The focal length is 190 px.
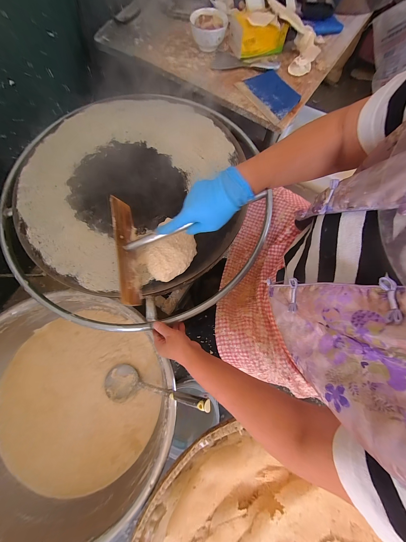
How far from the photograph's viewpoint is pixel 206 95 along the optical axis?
0.61 metres

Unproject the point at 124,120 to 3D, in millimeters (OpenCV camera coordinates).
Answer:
(-220, -418, 541)

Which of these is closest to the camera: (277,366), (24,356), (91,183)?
(277,366)

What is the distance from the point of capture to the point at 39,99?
2.398 ft

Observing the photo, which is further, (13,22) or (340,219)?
(13,22)

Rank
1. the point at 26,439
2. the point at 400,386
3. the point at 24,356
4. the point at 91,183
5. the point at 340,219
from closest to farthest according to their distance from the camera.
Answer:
the point at 400,386
the point at 340,219
the point at 91,183
the point at 26,439
the point at 24,356

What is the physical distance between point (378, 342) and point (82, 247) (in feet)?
1.70

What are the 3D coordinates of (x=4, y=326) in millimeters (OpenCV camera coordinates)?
(-573, 158, 559)

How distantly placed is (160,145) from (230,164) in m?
0.20

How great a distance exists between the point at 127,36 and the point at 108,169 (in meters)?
0.66

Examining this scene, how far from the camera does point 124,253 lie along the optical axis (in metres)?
0.40

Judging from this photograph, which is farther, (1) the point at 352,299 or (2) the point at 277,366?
(2) the point at 277,366

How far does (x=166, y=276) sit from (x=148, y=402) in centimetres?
45.1

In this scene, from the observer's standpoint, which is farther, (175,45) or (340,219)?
(175,45)

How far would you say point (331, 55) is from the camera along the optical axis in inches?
25.29

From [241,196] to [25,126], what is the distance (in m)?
0.94

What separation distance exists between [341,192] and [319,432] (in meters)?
0.30

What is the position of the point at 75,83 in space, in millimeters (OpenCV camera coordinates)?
(-526, -776, 804)

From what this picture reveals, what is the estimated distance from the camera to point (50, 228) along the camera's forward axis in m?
0.45

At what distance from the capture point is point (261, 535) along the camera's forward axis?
1.282 feet

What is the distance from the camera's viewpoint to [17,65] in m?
0.64

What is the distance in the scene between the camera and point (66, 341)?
645 mm

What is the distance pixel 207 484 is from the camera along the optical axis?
0.43 metres
